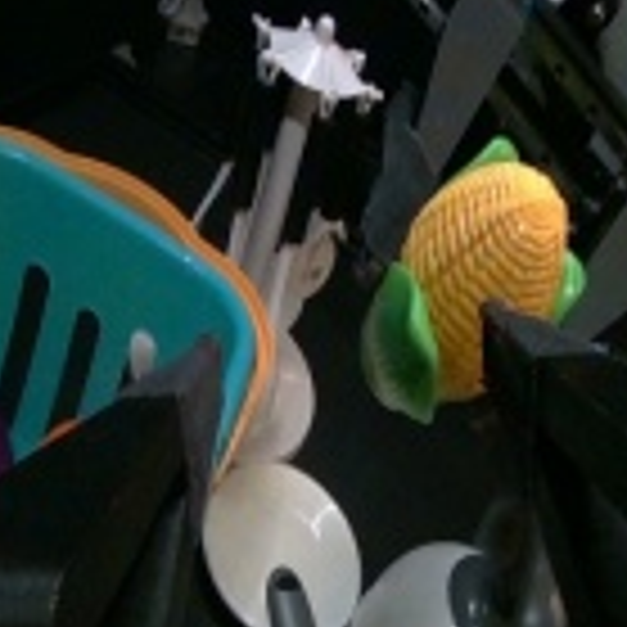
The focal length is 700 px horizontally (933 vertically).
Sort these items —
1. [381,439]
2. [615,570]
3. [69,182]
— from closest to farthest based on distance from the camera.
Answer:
1. [615,570]
2. [69,182]
3. [381,439]

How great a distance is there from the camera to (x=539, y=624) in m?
0.34

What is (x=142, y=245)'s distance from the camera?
1.190 feet

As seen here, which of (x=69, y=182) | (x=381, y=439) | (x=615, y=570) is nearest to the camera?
(x=615, y=570)

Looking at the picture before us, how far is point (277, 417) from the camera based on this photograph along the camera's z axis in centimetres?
52.5

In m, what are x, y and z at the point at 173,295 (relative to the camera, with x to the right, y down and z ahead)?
(-0.072, -0.008, 0.365)

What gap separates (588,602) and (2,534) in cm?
8.5

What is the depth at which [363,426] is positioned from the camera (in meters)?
0.57

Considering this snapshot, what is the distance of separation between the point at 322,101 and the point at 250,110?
44 millimetres

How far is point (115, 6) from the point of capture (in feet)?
2.38

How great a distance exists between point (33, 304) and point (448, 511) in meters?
0.33

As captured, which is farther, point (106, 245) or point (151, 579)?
point (106, 245)

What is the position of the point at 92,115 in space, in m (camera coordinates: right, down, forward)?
(-0.219, -0.148, 0.689)

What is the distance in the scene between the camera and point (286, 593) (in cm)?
34.2

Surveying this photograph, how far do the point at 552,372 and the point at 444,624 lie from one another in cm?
29.1

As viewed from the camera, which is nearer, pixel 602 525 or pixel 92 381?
pixel 602 525

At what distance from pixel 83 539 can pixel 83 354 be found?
323 mm

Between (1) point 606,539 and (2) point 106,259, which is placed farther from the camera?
(2) point 106,259

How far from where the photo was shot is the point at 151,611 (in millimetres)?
114

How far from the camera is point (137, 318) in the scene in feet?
1.23

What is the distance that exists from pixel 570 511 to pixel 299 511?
1.223ft

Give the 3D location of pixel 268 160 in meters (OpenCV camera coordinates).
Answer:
(-0.027, -0.071, 0.425)

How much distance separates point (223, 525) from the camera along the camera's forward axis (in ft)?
1.46
